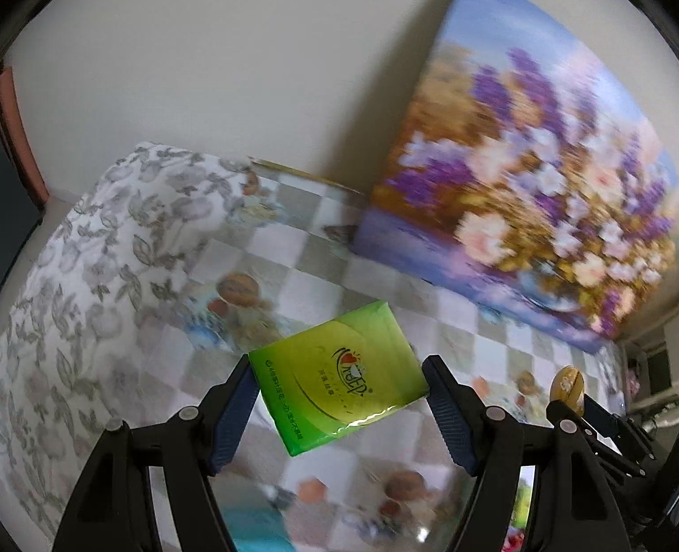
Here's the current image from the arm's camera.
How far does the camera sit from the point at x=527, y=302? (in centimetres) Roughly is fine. 35 centimetres
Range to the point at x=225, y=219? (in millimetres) 347 millimetres
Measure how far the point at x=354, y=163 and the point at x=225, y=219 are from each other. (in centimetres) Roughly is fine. 21 centimetres
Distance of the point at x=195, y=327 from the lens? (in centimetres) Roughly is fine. 27 centimetres
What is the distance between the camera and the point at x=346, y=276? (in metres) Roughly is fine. 0.35 metres
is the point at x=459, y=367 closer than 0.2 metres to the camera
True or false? false
